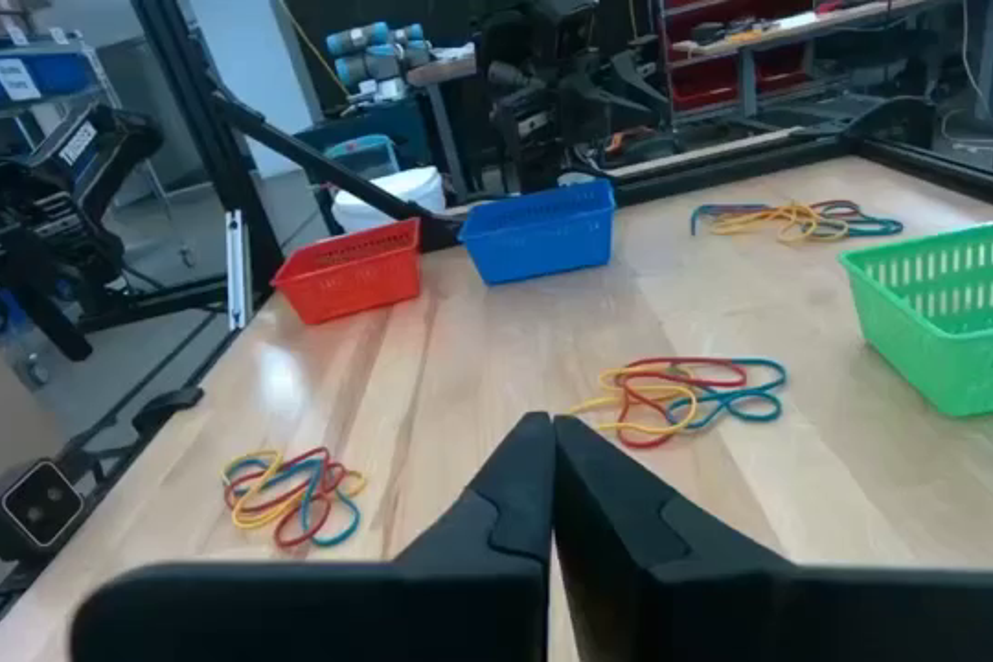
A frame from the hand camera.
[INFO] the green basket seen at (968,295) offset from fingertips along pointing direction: 0.250 m
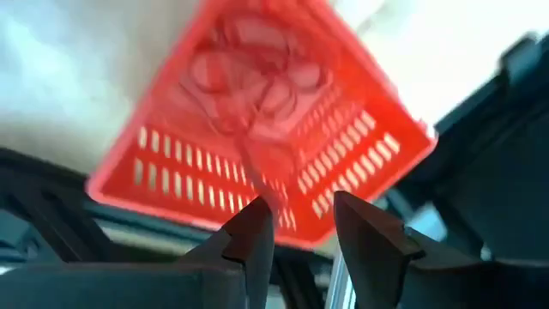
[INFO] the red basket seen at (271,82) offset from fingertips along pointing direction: 0.075 m
